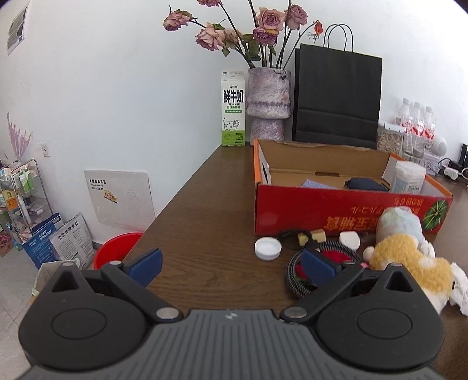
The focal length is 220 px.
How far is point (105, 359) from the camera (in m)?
0.04
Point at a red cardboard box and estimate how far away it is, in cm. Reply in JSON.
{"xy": [351, 213], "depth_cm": 23.7}
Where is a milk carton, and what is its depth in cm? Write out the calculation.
Location: (233, 112)
Edges: (221, 108), (245, 108)
Span in pixels = 245 - 221 = 24 px
Actual span ≈ 7.0 cm
Distance = focal length × actual span / span in pixels = 220 × 7.0 / 24 = 64.2 cm
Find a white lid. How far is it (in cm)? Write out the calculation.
Location: (268, 248)
Edges: (254, 249), (281, 249)
Span in pixels = 281 - 254 = 27 px
Actual span ≈ 3.0 cm
Distance = focal length × actual span / span in pixels = 220 × 3.0 / 27 = 24.4 cm
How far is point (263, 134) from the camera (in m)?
0.62
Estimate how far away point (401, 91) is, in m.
0.53
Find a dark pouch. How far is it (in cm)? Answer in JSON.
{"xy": [367, 184], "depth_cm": 33.4}
